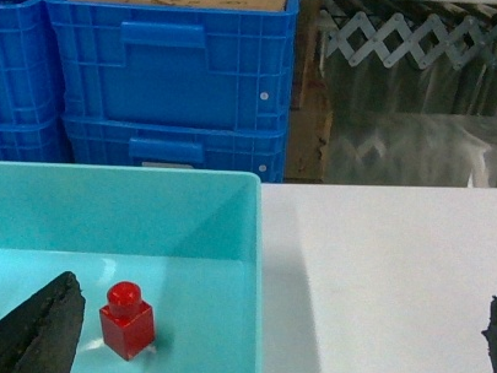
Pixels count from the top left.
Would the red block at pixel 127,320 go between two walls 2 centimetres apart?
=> no
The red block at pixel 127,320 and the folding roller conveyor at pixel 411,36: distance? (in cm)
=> ~138.3 centimetres
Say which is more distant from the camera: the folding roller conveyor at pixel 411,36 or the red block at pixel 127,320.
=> the folding roller conveyor
